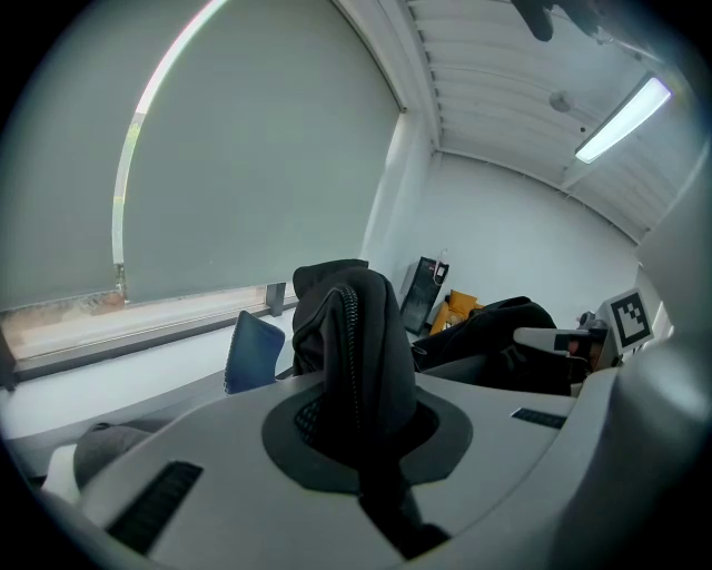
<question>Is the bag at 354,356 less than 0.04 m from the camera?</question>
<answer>No</answer>
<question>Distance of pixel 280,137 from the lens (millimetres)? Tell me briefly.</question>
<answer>In this image, the depth of pixel 280,137 is roughly 573 mm.</answer>
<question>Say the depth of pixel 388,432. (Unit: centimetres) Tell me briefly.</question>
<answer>The z-distance from the camera to pixel 388,432 is 6.3 cm.</answer>
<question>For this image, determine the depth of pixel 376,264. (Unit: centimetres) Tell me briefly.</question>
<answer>The z-distance from the camera to pixel 376,264 is 160.2 cm.</answer>
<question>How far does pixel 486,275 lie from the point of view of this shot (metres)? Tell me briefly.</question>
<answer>Along the camera's viewing axis, pixel 486,275 is 1.861 m out.</answer>
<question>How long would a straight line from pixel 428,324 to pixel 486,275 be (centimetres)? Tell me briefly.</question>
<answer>A string stretched from pixel 428,324 to pixel 486,275 would measure 101.1 cm.</answer>
